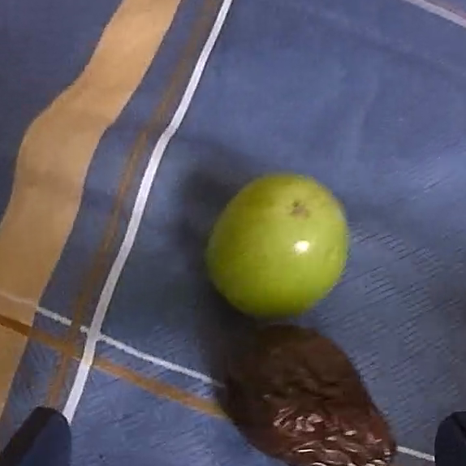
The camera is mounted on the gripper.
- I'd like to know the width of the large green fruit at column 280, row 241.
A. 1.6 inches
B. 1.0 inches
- A.
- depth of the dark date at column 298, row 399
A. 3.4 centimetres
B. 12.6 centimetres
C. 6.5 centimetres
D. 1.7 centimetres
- B.
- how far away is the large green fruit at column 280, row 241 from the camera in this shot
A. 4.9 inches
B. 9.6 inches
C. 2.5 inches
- A.
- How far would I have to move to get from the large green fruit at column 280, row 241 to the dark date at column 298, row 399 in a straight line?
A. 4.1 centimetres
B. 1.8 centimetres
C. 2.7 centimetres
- A.
